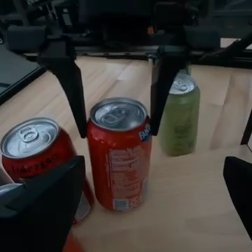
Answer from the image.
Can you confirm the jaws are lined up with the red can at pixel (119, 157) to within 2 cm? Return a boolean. False
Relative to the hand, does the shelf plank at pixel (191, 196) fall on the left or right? right
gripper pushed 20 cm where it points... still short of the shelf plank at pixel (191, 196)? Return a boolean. False
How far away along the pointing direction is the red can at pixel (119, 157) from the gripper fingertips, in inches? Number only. 3.4
